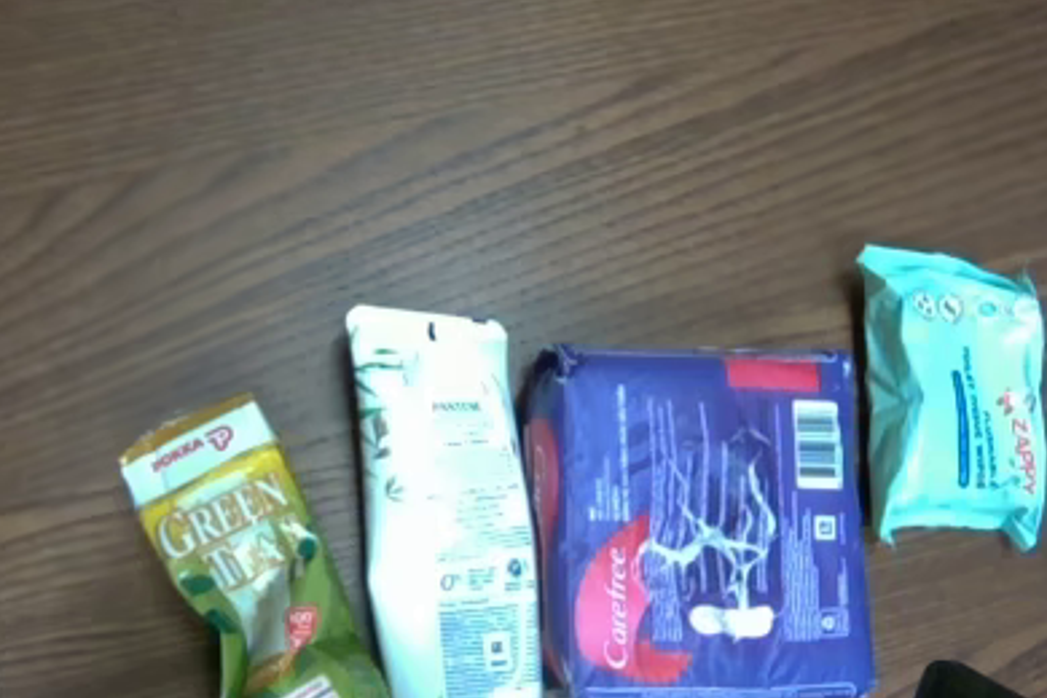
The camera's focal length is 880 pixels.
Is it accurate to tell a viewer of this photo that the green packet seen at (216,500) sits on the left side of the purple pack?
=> yes
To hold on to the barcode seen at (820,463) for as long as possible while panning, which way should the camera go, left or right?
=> right
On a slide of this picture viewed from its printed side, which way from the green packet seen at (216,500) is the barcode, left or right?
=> right
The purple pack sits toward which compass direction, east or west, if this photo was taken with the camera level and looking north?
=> east
